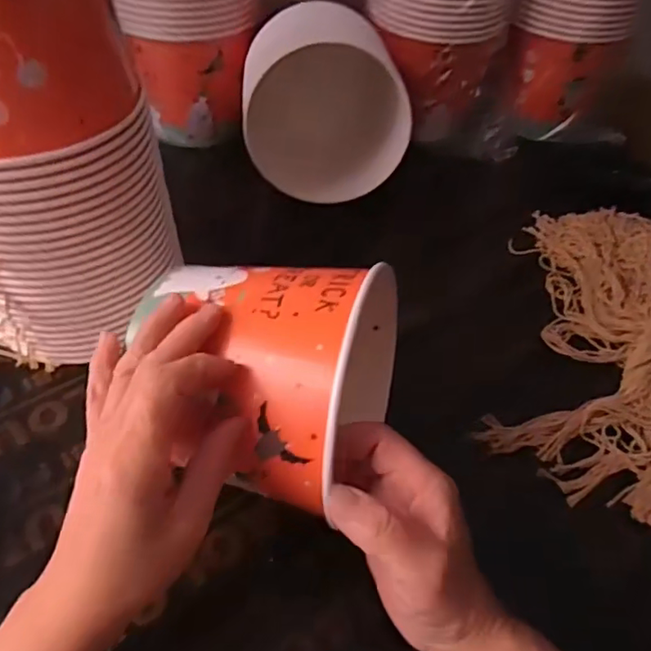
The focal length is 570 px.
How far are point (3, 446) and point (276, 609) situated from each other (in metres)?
0.23

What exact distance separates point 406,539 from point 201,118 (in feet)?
1.83

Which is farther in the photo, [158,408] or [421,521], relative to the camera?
[421,521]

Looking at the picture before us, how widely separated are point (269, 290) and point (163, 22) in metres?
0.41

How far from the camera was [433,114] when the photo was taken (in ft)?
2.24

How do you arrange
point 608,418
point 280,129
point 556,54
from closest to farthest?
point 608,418, point 280,129, point 556,54

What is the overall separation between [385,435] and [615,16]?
567 millimetres

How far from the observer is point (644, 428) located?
43.5 centimetres

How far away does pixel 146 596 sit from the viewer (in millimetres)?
259

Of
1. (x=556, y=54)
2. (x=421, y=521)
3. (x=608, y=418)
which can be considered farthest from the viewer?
(x=556, y=54)

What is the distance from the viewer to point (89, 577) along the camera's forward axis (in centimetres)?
25.0

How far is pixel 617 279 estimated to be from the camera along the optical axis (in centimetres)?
52.7

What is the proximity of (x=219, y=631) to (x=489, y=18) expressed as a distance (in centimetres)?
62.2

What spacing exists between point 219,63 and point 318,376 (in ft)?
1.55

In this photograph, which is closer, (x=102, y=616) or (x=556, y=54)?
(x=102, y=616)

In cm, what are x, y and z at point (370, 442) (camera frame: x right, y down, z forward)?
(2.5, 6.3, 30.6)

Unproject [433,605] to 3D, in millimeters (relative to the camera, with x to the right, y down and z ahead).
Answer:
(50, 129, 260)

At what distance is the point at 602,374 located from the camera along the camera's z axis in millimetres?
474

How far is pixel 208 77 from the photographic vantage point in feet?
2.08

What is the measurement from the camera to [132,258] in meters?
0.48

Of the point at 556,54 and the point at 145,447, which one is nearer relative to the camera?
the point at 145,447

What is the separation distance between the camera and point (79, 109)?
0.35m

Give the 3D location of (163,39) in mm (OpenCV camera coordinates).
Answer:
(-166, -295, 598)
